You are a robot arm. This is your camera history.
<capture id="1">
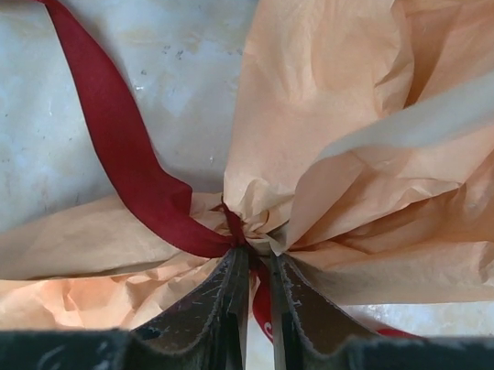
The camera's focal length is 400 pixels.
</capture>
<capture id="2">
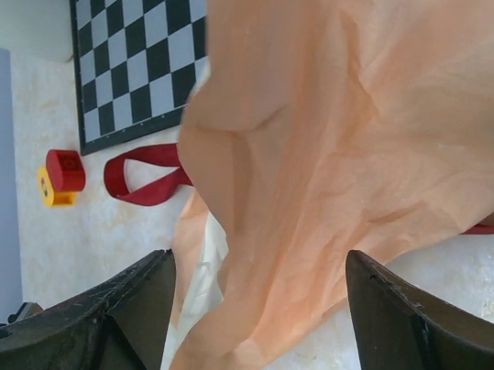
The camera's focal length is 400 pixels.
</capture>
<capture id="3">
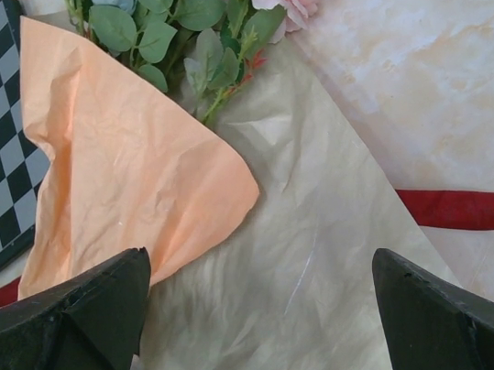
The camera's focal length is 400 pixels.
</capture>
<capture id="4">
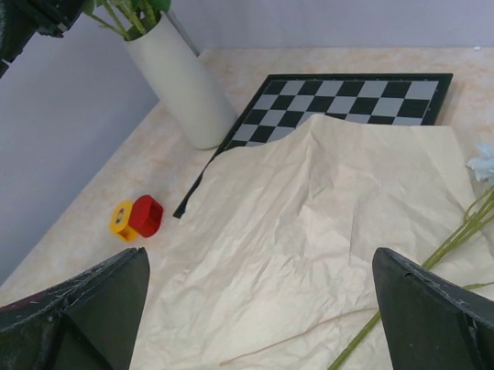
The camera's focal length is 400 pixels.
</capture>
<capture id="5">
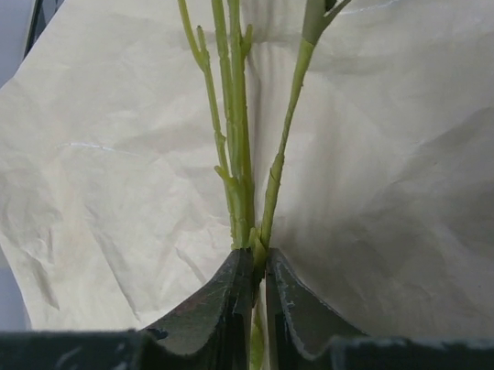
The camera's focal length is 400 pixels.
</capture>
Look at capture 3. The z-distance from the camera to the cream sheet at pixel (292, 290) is 0.29 m.
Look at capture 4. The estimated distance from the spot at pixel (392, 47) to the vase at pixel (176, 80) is 0.36 m.
